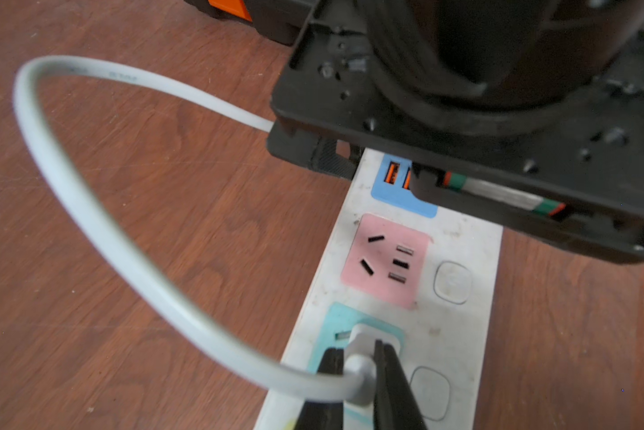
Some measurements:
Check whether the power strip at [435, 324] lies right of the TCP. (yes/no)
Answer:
yes
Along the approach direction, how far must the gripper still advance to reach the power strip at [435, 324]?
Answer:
approx. 1.1 inches
